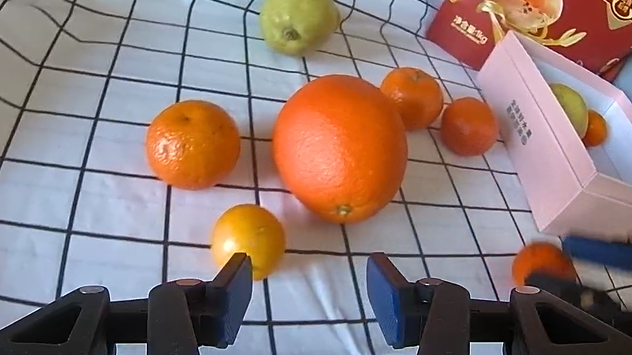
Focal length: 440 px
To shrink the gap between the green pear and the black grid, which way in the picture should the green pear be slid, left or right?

left

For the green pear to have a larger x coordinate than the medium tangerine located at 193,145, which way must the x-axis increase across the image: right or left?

right

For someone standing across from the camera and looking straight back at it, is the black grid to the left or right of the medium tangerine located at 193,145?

right

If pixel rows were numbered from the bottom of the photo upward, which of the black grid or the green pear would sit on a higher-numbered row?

the green pear

